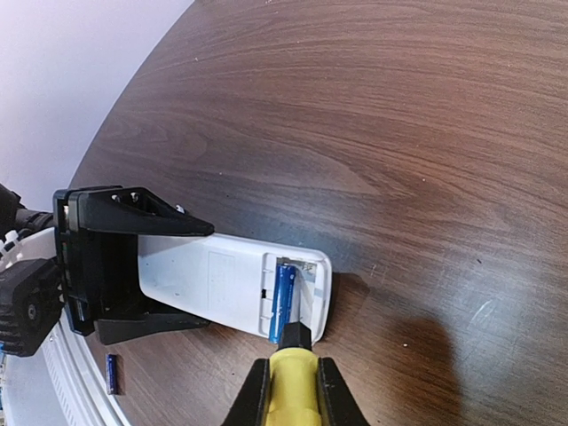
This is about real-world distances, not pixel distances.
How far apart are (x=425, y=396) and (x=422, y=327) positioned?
37 mm

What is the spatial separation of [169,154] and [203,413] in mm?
267

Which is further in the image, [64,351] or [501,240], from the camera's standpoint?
[64,351]

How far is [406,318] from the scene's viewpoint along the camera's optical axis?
0.467ft

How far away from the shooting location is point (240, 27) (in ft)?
1.227

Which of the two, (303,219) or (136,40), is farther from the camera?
(136,40)

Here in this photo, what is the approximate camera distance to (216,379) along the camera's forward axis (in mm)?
183

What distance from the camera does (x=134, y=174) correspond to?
356 millimetres

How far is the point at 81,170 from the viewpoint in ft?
1.682

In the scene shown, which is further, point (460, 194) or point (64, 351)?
point (64, 351)

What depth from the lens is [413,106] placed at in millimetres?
187

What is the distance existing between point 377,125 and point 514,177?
98 mm

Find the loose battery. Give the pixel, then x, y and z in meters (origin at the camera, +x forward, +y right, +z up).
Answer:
(111, 374), at (0.232, -0.175, -0.161)

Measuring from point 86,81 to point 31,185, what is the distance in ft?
0.859

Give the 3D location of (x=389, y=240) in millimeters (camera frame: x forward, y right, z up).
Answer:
(163, 57, -17)

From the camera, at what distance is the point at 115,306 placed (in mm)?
181

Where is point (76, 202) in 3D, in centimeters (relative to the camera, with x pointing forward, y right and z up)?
(14.7, -12.4, 0.5)

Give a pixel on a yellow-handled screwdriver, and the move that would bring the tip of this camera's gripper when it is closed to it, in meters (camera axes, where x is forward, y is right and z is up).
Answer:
(293,394), offset (-0.024, 0.000, 0.007)

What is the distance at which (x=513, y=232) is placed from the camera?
0.128 meters
